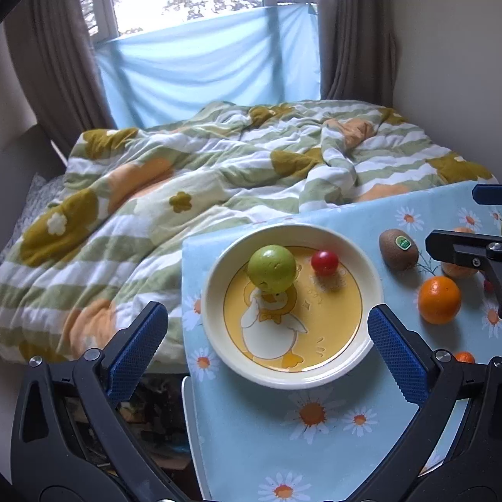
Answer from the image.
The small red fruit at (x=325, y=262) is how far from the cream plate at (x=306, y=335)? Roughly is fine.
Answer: 9 centimetres.
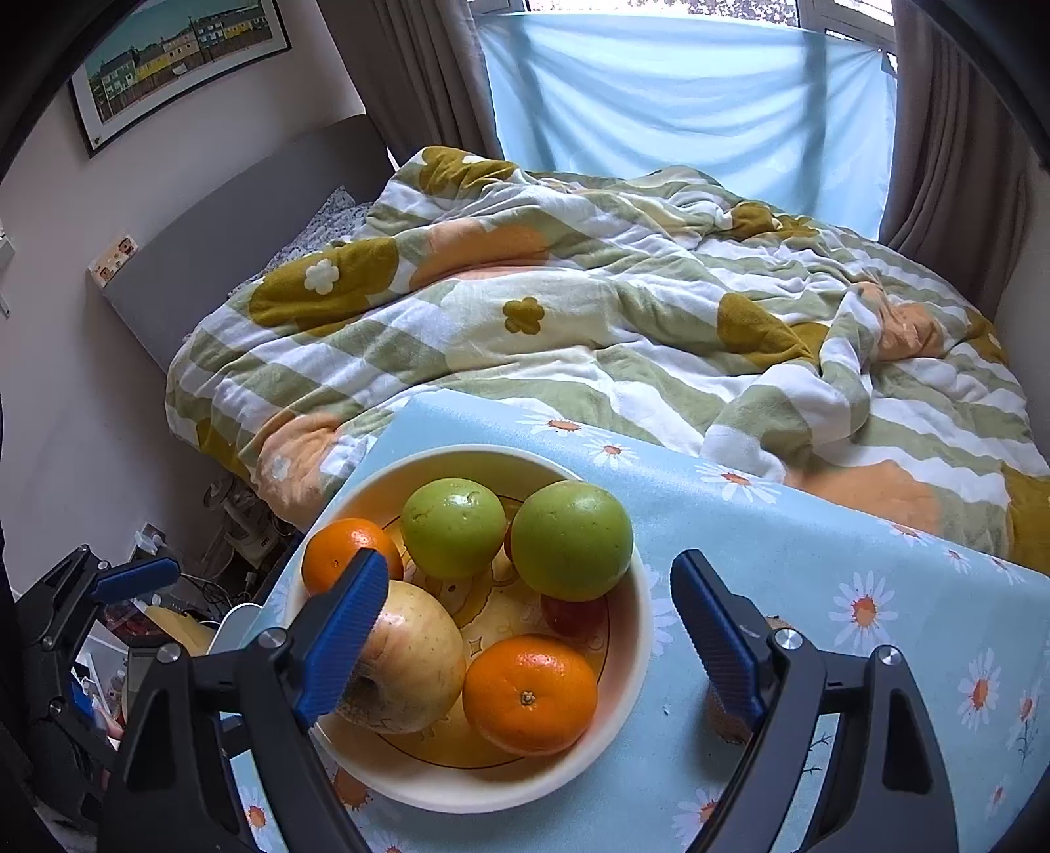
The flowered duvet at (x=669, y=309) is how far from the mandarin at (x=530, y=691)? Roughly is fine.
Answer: 55 centimetres.
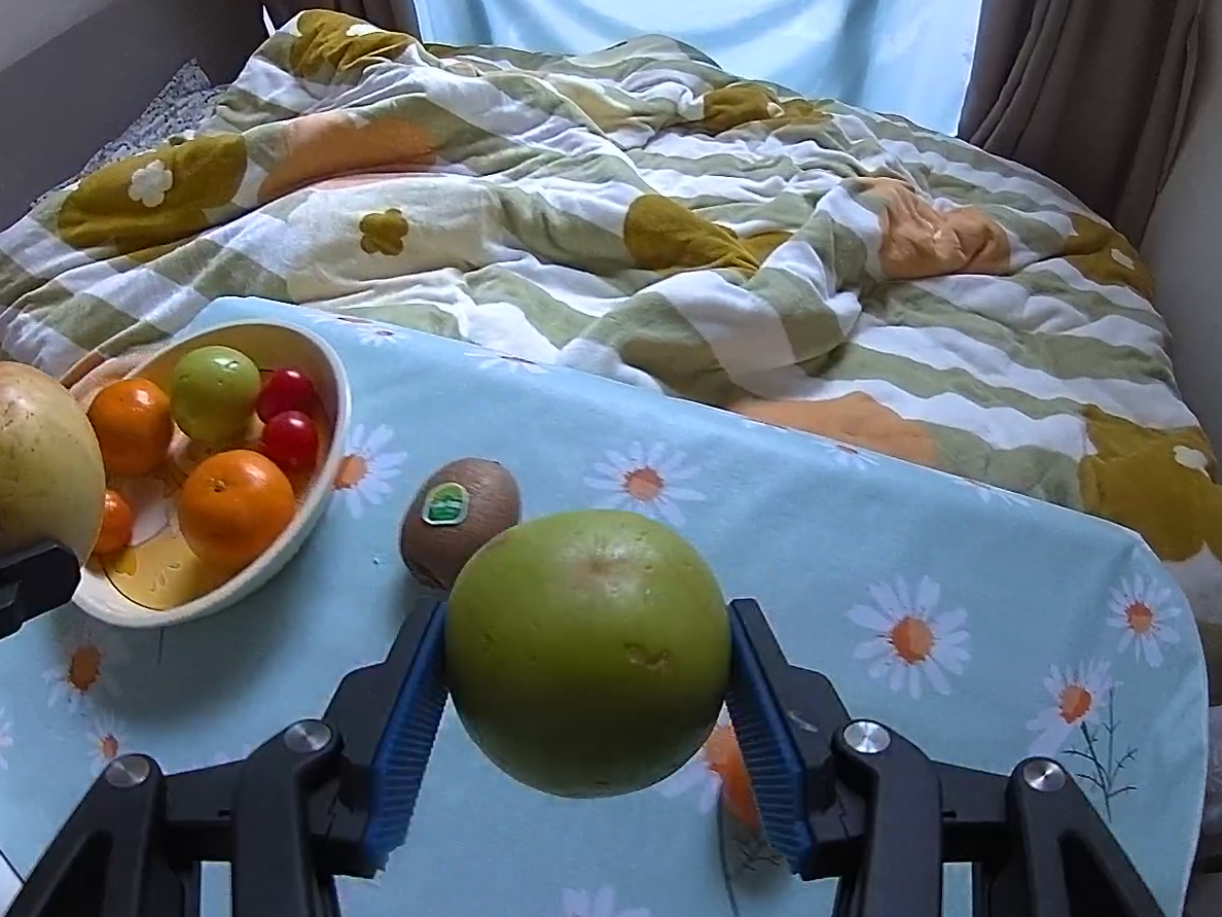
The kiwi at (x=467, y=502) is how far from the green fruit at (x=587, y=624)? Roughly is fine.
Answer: 18 centimetres.
